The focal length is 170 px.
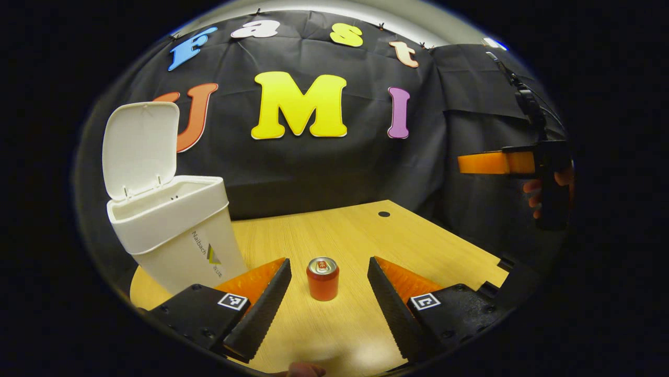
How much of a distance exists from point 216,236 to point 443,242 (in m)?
0.653

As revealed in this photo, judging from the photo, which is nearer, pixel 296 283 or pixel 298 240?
pixel 296 283

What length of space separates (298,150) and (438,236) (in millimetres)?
626

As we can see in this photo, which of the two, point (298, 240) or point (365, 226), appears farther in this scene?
point (365, 226)

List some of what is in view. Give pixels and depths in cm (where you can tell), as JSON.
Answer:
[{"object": "upright pop can", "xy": [322, 278], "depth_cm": 25.4}, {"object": "bin", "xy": [172, 230]}]

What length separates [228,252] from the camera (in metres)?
0.246

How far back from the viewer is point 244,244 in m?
0.460

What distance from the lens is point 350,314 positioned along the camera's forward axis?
0.808 ft

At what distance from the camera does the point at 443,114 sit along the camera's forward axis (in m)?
0.733

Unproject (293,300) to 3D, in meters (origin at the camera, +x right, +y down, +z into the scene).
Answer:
(-0.085, 0.254, 0.277)

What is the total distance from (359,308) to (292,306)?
0.444ft

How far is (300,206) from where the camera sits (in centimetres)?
66.6

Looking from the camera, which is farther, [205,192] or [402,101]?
[402,101]

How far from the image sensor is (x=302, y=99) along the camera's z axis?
1.672ft

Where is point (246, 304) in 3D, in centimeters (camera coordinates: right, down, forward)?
(-4.7, 6.8, 6.3)

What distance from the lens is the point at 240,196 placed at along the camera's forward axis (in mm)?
545

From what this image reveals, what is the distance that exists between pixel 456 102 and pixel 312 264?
1.097m

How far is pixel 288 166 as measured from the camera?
0.575 meters
